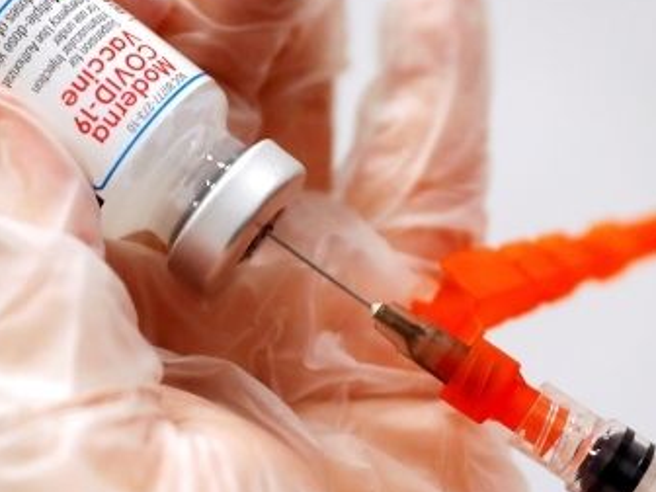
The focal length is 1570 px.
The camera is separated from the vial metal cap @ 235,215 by 20.3 centimetres.
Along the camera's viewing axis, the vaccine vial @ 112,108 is 20.1 centimetres out.
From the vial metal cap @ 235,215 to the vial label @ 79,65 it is 2.8 centimetres.
